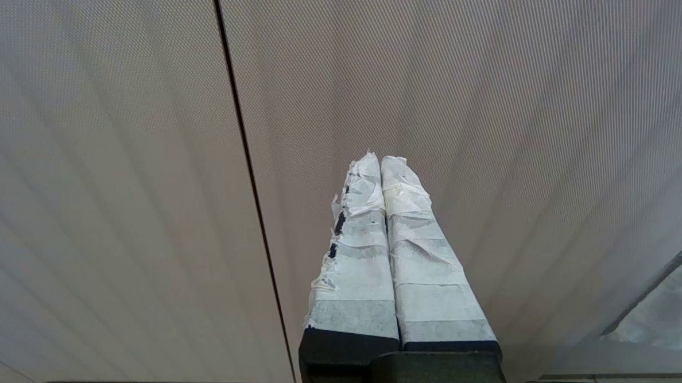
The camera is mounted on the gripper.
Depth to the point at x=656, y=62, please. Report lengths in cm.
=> 23.0 centimeters
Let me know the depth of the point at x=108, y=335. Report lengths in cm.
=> 50.0 centimeters
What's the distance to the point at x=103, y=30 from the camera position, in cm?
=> 21.1 centimeters
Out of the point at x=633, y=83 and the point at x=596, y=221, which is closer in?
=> the point at x=633, y=83
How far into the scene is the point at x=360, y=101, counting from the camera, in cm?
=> 24.6 centimeters
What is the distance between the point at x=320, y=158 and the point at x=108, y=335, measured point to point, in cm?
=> 42.6 centimeters
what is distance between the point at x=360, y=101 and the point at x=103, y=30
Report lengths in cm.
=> 15.3 centimeters
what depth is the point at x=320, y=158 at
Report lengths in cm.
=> 28.1 centimeters
